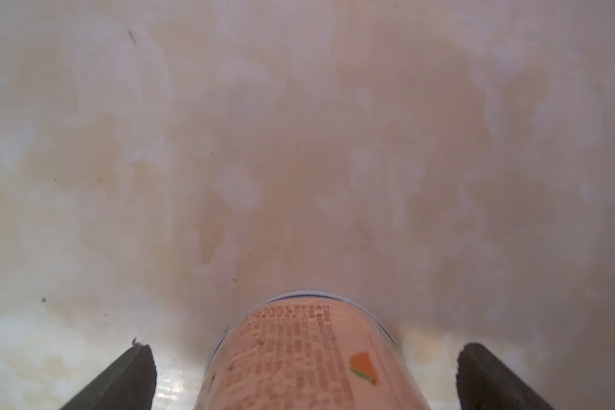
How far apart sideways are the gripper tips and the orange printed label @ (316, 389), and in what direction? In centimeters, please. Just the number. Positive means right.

+0.4

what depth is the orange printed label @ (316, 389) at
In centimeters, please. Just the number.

7.2

